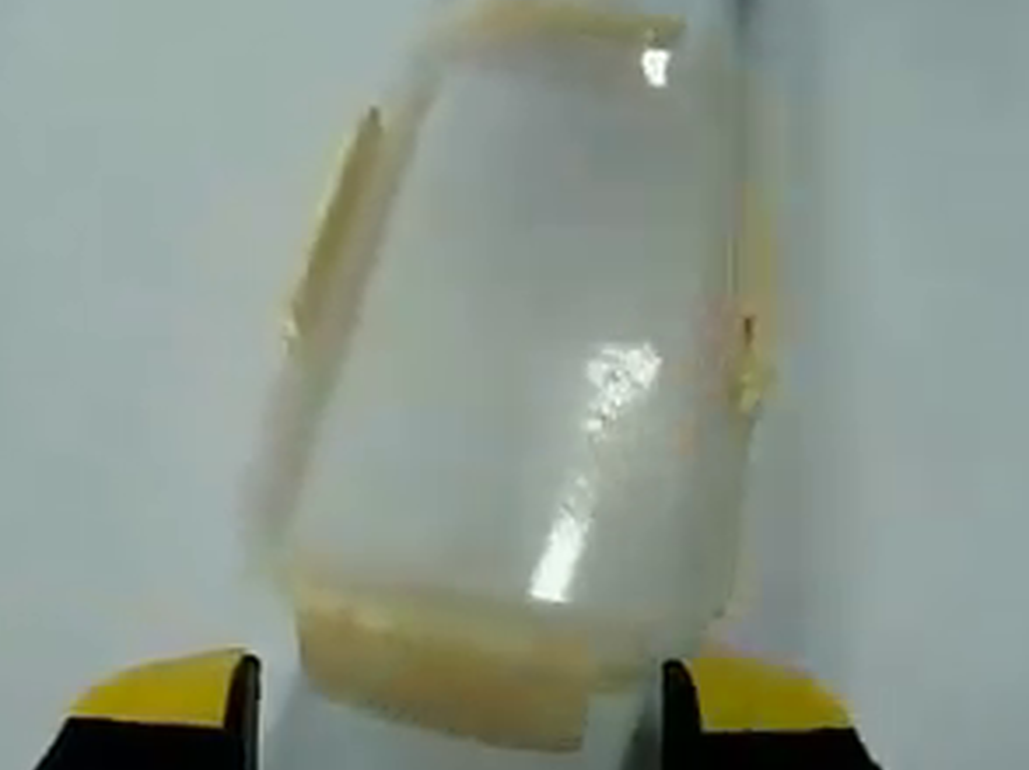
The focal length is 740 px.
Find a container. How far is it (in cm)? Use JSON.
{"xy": [495, 512], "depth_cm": 16.1}
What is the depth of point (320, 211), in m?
0.207
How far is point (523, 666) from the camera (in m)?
0.143
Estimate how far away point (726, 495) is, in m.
0.156
